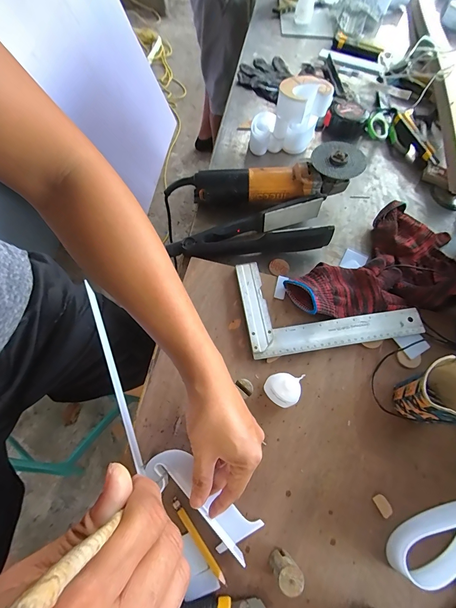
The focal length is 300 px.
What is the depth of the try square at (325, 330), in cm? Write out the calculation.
Opposite edges: (250, 342), (419, 314)
Actual size ≈ 26.4 cm
Apparent size = √((419 − 250)² + (342 − 314)²) = 171 px
Distance from the camera = focal length × actual size ÷ apparent size = 300 × 26.4 ÷ 171 = 46.3 cm
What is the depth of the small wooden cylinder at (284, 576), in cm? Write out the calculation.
Opposite edges: (277, 547), (297, 597)
Actual size ≈ 5.5 cm
Apparent size = √((297 − 277)² + (597 − 547)²) = 54 px
Distance from the camera = focal length × actual size ÷ apparent size = 300 × 5.5 ÷ 54 = 30.6 cm
